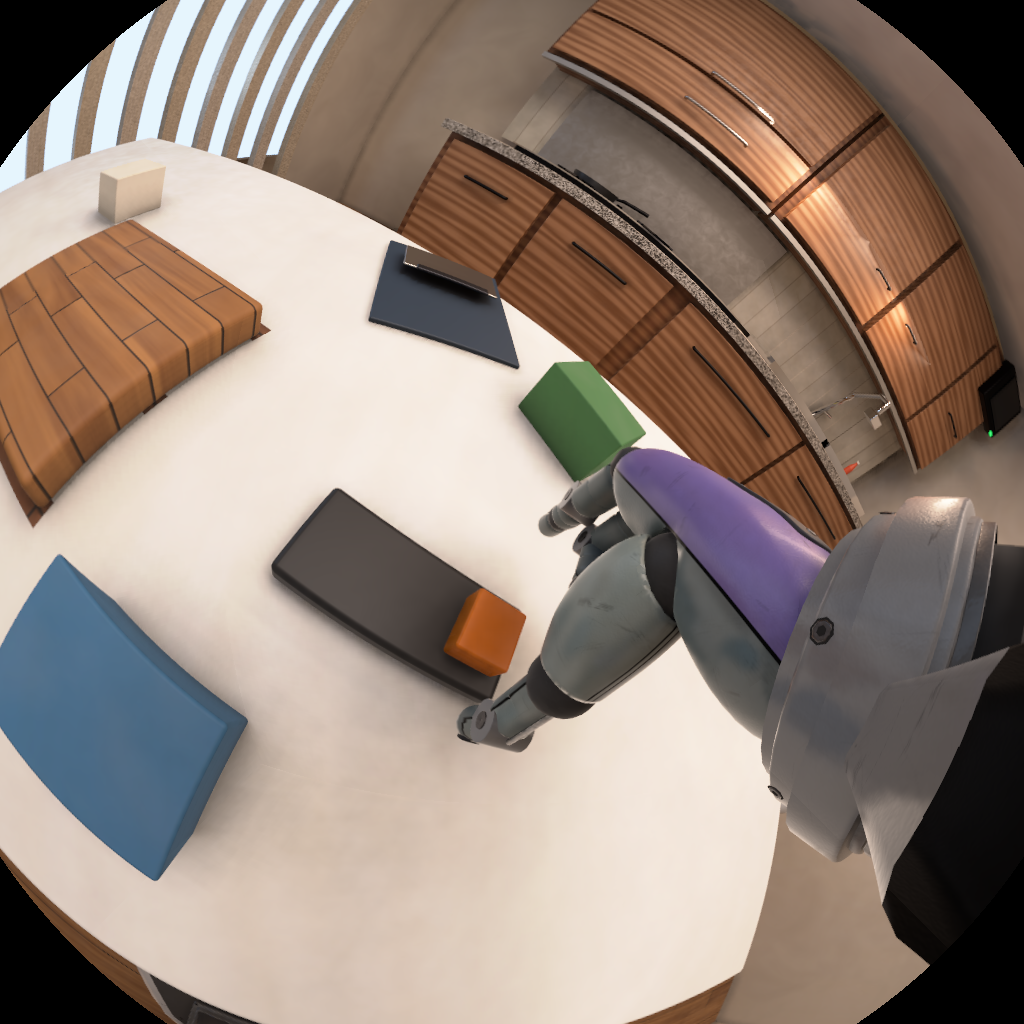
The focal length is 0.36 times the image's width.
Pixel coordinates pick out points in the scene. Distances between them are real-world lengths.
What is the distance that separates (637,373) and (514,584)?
1.654 metres

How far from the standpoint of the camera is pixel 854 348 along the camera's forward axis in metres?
1.429

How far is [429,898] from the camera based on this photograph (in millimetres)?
109

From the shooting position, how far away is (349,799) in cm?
12.4

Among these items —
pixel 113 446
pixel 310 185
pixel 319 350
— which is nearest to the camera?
pixel 113 446

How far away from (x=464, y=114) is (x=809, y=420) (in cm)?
268.4

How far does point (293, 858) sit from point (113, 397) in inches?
9.67

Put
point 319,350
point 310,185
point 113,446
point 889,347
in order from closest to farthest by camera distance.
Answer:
point 113,446 → point 319,350 → point 889,347 → point 310,185

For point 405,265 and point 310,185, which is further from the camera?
point 310,185

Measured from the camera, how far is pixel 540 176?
3.527 ft

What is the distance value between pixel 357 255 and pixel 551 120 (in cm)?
203.4

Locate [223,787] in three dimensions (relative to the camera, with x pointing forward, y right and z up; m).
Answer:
(0.094, -0.125, -0.120)

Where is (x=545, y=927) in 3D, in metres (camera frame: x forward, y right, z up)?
(0.119, 0.020, -0.245)

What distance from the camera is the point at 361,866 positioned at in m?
0.106

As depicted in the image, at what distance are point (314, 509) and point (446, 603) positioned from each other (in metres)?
0.090

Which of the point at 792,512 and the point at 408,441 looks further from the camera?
the point at 792,512

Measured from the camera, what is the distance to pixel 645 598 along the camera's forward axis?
2.98 inches

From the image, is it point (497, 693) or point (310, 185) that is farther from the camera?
point (310, 185)

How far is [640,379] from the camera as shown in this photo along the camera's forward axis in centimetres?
162.7

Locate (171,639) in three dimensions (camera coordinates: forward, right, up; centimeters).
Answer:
(11.2, -15.6, -5.8)

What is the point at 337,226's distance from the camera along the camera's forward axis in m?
0.342

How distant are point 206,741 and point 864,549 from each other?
0.160 metres

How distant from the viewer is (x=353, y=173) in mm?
1711
